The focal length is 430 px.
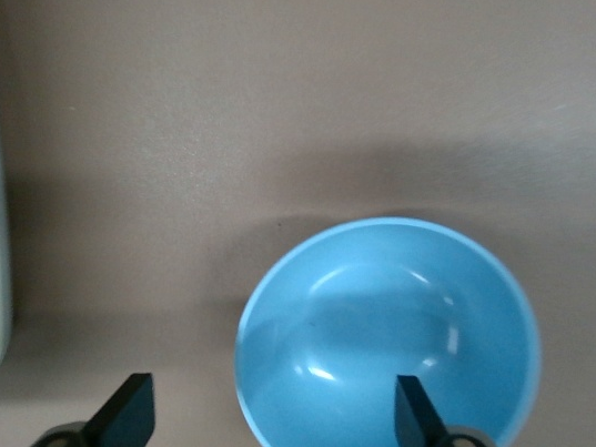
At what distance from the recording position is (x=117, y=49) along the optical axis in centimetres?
21.7

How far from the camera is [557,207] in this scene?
0.745 feet

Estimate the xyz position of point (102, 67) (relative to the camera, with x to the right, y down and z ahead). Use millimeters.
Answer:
(-98, -78, 218)

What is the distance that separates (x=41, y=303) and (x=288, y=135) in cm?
16.3

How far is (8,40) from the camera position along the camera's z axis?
21.6cm

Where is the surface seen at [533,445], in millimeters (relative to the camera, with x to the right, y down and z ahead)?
(139, 131, 246)

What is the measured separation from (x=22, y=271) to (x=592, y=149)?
0.31 metres

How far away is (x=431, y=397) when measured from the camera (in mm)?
223

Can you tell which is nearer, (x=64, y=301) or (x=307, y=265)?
(x=307, y=265)

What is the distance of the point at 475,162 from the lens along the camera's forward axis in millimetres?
224

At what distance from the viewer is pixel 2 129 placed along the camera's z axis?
222mm

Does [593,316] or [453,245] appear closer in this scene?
[453,245]

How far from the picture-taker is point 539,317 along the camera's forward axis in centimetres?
23.5

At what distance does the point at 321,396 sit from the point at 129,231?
13.4 centimetres

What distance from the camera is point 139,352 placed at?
0.783 ft

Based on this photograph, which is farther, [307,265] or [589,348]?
[589,348]

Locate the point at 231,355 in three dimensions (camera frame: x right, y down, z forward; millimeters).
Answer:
(-37, 74, 239)

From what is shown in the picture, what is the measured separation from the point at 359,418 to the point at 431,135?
0.497ft

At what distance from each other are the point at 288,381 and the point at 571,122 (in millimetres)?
198

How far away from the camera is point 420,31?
216mm

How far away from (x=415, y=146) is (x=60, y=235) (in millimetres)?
194
